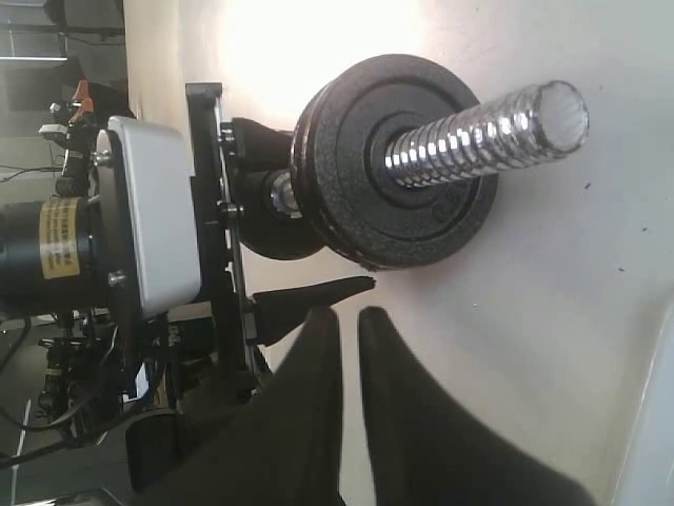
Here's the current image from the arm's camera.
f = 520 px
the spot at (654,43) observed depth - 165 mm
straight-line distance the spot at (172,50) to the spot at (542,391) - 975 mm
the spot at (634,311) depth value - 173 mm
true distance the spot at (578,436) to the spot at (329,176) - 136 mm
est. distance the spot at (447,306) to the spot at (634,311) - 104 mm
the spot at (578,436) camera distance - 198 mm
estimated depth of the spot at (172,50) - 1004 mm
